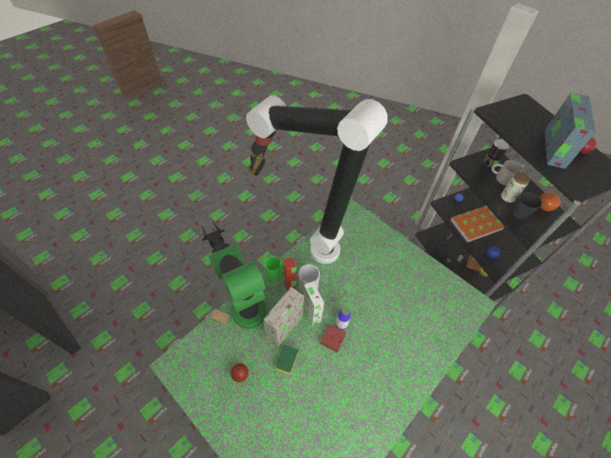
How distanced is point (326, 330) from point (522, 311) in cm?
153.4

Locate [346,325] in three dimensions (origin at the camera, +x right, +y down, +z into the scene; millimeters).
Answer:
(165, 384, 1484)

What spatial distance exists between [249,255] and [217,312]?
1005 mm

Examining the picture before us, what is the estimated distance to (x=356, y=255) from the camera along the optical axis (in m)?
1.722

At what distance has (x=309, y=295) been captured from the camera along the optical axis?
1394 mm

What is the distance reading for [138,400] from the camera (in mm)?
1971

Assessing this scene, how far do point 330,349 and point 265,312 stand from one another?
29.5 cm

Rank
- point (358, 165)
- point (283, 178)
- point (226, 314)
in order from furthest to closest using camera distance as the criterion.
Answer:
point (283, 178)
point (226, 314)
point (358, 165)

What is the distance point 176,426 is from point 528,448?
70.69 inches

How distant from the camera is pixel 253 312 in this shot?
1466 millimetres

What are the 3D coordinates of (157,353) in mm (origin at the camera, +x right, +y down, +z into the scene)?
(-836, 707, 2114)

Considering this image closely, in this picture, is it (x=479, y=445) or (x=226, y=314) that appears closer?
(x=226, y=314)

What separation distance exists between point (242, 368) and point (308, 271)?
18.74 inches

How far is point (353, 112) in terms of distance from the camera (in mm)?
1053

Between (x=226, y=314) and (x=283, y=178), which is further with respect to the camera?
(x=283, y=178)

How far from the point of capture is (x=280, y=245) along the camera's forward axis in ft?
8.416

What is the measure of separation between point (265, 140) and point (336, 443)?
1102mm

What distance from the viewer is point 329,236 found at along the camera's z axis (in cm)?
155.3

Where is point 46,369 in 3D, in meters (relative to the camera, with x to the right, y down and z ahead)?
(-1.418, 0.771, 2.049)

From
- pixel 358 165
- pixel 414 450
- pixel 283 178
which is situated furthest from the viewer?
pixel 283 178

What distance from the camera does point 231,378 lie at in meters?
1.355

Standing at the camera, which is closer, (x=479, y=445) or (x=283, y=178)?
(x=479, y=445)

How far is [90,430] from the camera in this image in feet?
6.182
